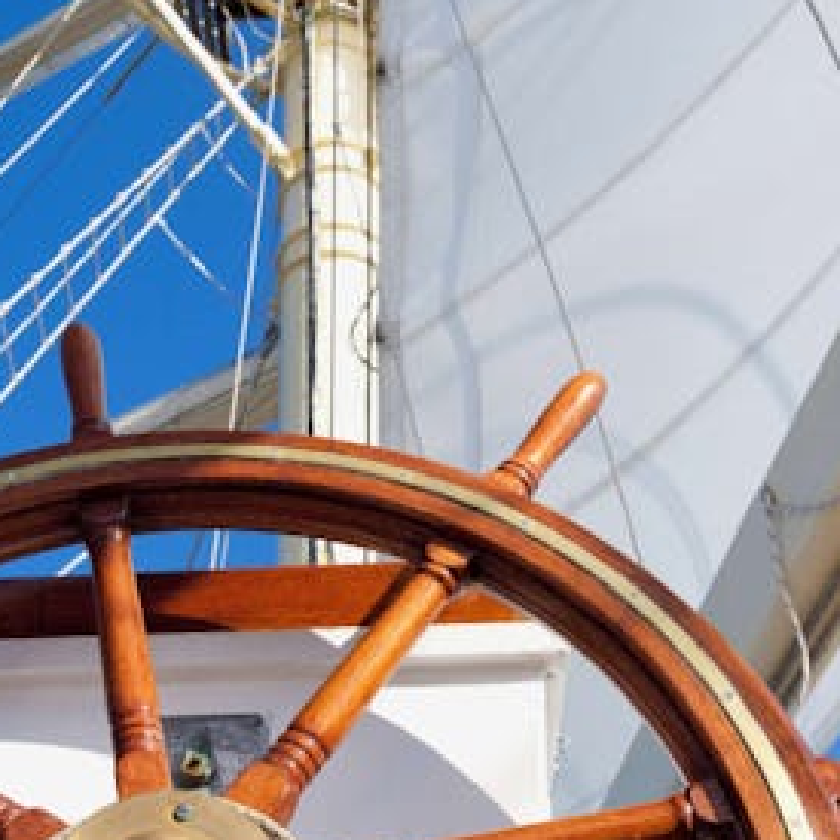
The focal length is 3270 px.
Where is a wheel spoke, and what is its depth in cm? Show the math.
Location: (117, 594)
Edge pixels: (74, 325), (148, 789)
Apparent size = sqrt((148 - 74)**2 + (789 - 325)**2) = 470 px
Actual size ~ 38.2 cm
Distance from the camera = focal length * actual size / apparent size = 3270 * 38.2 / 470 = 265.8 cm
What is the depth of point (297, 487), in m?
2.73
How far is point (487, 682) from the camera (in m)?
3.10
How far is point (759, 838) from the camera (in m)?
2.40
